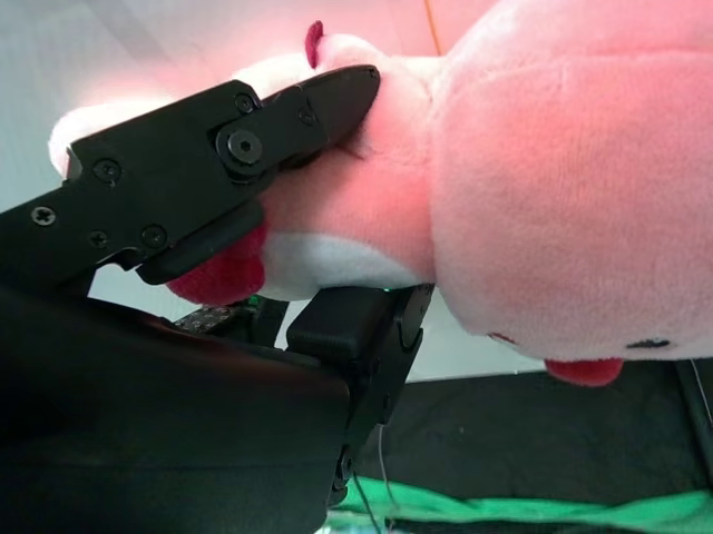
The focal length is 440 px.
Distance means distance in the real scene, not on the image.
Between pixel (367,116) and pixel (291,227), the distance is 3.0 centimeters.
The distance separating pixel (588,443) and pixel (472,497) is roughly 17.7 centimeters.
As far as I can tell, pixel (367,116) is 9.6 centimeters from the camera.
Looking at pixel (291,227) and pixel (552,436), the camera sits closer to pixel (291,227).
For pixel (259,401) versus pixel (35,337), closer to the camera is pixel (35,337).
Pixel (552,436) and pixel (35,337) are 65.8 centimeters apart.
